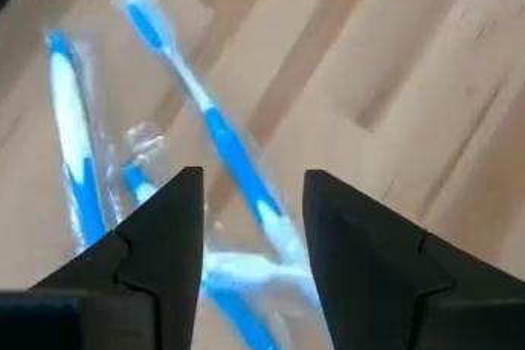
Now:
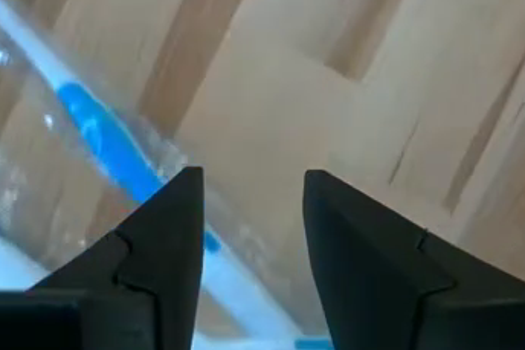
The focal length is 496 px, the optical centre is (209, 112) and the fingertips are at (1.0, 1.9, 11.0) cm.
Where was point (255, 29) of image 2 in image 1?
[317, 96]
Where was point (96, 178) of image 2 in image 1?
[217, 163]
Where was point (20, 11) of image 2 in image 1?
[189, 65]
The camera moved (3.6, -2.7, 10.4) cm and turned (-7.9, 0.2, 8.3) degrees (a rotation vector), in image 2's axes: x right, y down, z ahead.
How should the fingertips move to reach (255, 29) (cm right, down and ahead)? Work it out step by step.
In image 1: (317, 96)
Lens distortion: small
With the camera's turn undone = (317, 96) rotated by (7.9, -0.2, -8.3) degrees = (308, 11)
Disparity in x = 308 − 255 = 53 px
Pixels from centre = 308 − 209 = 99 px
Depth = (focal length × move right − pixels from centre × move ahead) ÷ disparity = (496 × 3.6 − 99 × 10.4) ÷ 53 = (1785.6 − 1029.6) ÷ 53 = 756 ÷ 53 = 14.3 cm
Right of the camera = (x − centre x) × depth ÷ focal length = (255 − 209) × 14.3 ÷ 496 = 1.3 cm
Down from the camera = (y − centre y) × depth ÷ focal length = (29 − 112) × 14.3 ÷ 496 = -2.4 cm
From the fingertips = (right, down, depth) − fingertips = (1.3, -2.4, 14.3) − (1.0, 1.9, 11.0) = (0.3, -4.3, 3.3) cm
If I closed now, would that point be between the fingertips? no
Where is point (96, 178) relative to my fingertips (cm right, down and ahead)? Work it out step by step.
In image 1: (217, 163)
Lens distortion: small
With the camera's turn undone = (217, 163) rotated by (7.9, -0.2, -8.3) degrees = (218, 93)
Disparity in x = 218 − 96 = 122 px
Pixels from centre = 218 − 209 = 9 px
Depth = (focal length × move right − pixels from centre × move ahead) ÷ disparity = (496 × 3.6 − 9 × 10.4) ÷ 122 = (1785.6 − 93.6) ÷ 122 = 1692 ÷ 122 = 13.9 cm
Right of the camera = (x − centre x) × depth ÷ focal length = (96 − 209) × 13.9 ÷ 496 = -3.2 cm
Down from the camera = (y − centre y) × depth ÷ focal length = (178 − 112) × 13.9 ÷ 496 = 1.8 cm
From the fingertips = (right, down, depth) − fingertips = (-3.2, 1.8, 13.9) − (1.0, 1.9, 11.0) = (-4.2, -0.1, 2.9) cm
If I closed now, would that point be between the fingertips? no
